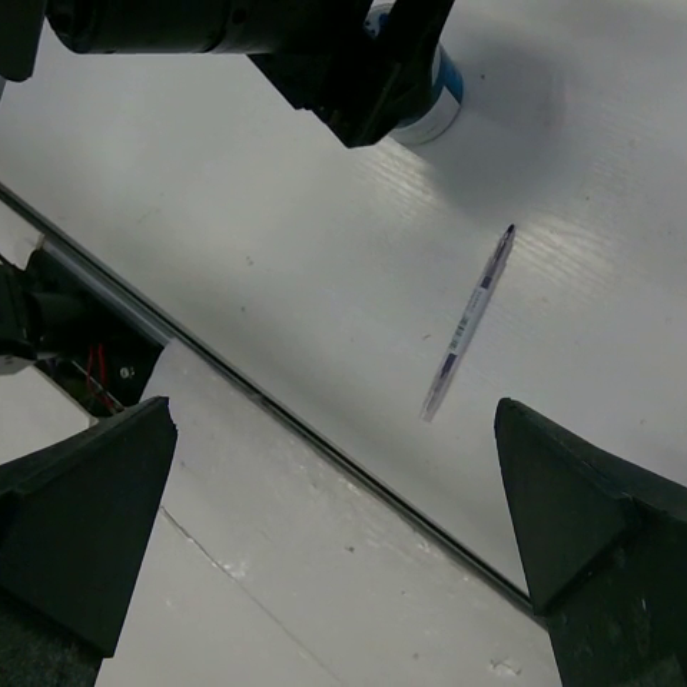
Query: How far forward is the silver pen located at (495, 264), measured from the fingertips along where the gripper points? In meters, please. Round it. Tell me briefly.
Result: About 0.20m.
Query: left or right of the jaws: the silver pen located at (495, 264)
Tell me briefly.
Result: It's right for the silver pen located at (495, 264).
